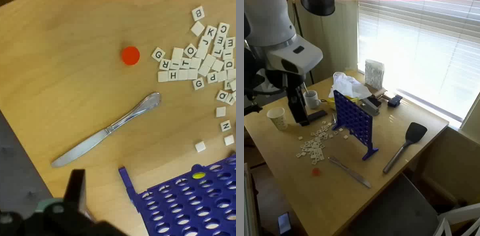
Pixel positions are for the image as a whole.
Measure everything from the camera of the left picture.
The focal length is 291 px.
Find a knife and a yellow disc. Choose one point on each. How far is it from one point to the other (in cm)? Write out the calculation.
Knife: pixel (109, 130), depth ≈ 56.0 cm
Yellow disc: pixel (198, 175), depth ≈ 55.7 cm
Gap in the image plane ≈ 19.2 cm
Depth gap = 56.0 − 55.7 = 0.3 cm
Distance = √(gap in the image plane² + depth gap²) = √(19.2² + 0.3²) = 19.2 cm
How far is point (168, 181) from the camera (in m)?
0.575
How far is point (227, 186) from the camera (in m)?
0.498
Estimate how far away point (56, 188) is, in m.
0.599
